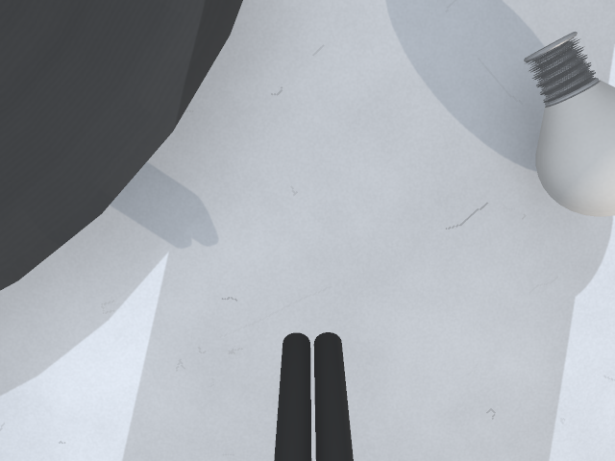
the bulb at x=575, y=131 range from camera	10.8 cm
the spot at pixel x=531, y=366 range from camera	13.6 cm
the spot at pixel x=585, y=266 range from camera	13.3 cm
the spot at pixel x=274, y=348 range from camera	13.3 cm
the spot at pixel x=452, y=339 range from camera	13.4 cm
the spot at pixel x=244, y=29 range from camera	12.4 cm
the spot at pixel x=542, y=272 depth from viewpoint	13.3 cm
